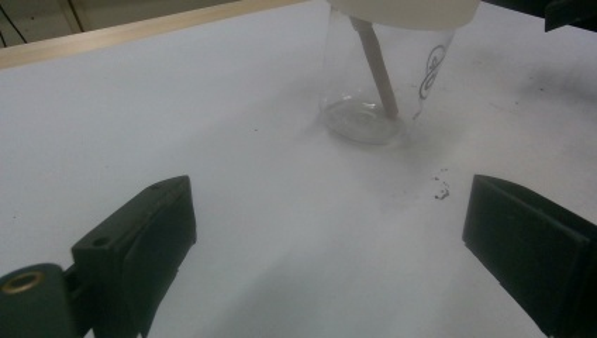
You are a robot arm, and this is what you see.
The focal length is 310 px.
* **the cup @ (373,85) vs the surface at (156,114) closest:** the cup @ (373,85)
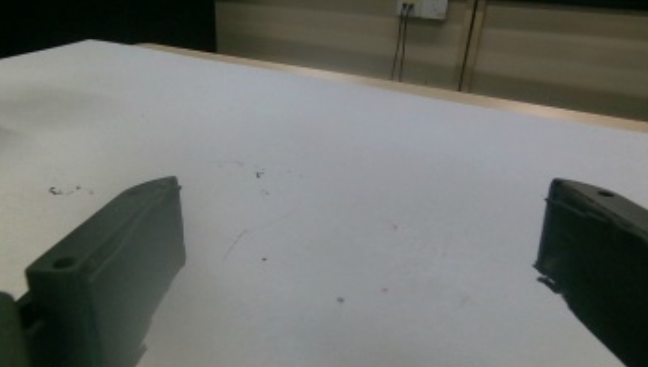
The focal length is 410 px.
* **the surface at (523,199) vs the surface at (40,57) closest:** the surface at (523,199)
